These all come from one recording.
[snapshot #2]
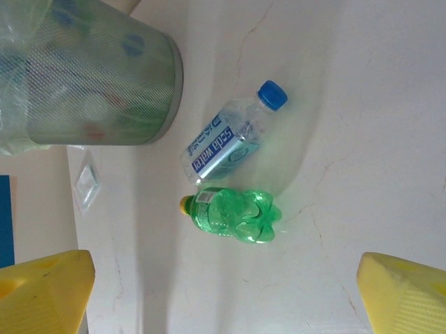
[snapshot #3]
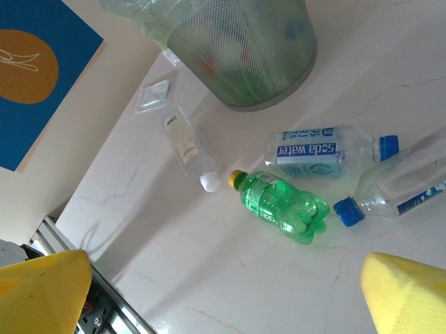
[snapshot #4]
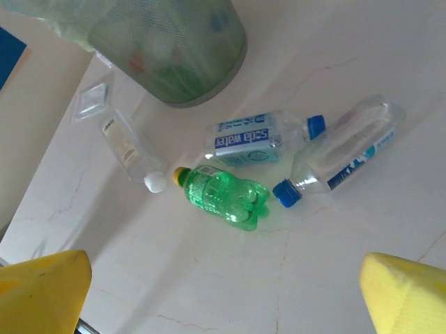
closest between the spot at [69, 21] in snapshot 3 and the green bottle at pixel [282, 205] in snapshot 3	the green bottle at pixel [282, 205] in snapshot 3
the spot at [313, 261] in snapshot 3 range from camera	13 inches
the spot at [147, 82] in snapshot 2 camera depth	16 inches
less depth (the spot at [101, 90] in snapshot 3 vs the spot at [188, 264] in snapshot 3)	the spot at [188, 264] in snapshot 3
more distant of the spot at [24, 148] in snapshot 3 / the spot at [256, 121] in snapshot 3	the spot at [24, 148] in snapshot 3
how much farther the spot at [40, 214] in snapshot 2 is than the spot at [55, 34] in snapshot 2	17 inches
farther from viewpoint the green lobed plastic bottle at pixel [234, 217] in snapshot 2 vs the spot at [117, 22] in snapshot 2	the spot at [117, 22] in snapshot 2
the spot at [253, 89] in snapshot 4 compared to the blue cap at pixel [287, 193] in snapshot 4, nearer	the blue cap at pixel [287, 193] in snapshot 4
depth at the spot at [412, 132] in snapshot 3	14 inches
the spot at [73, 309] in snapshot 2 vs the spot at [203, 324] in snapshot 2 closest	the spot at [73, 309] in snapshot 2
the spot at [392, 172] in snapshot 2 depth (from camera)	10 inches
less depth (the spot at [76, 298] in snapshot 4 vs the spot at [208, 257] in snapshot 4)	the spot at [76, 298] in snapshot 4
